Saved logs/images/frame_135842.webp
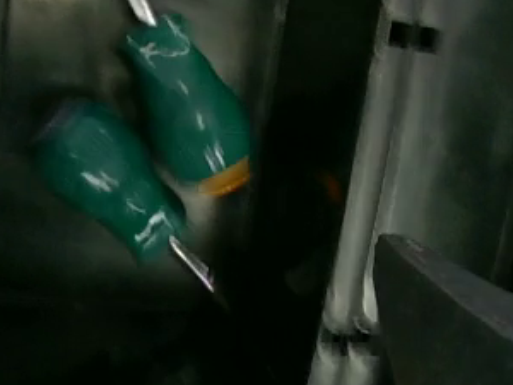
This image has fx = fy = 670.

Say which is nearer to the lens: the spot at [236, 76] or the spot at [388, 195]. The spot at [388, 195].
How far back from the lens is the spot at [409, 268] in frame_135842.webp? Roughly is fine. 13 centimetres.
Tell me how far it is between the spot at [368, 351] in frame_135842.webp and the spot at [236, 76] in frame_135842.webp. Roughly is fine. 11 centimetres.
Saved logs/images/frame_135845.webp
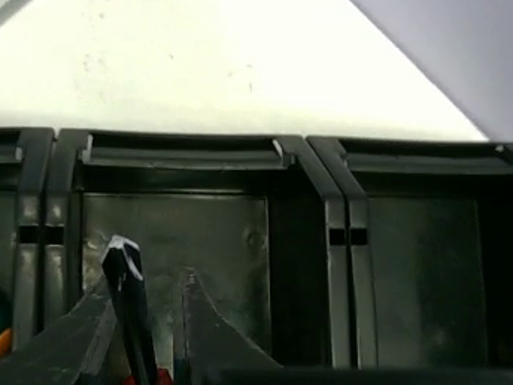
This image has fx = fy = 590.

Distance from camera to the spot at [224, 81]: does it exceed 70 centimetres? No.
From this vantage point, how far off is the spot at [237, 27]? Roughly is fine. 33 centimetres.
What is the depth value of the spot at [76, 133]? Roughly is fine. 26 centimetres.
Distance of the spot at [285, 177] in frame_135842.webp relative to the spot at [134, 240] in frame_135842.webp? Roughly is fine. 6 centimetres.
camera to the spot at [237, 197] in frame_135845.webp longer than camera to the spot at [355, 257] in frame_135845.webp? Yes.
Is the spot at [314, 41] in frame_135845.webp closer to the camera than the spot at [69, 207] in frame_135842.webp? No.
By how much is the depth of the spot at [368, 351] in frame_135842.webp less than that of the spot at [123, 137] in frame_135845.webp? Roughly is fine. 6 centimetres.
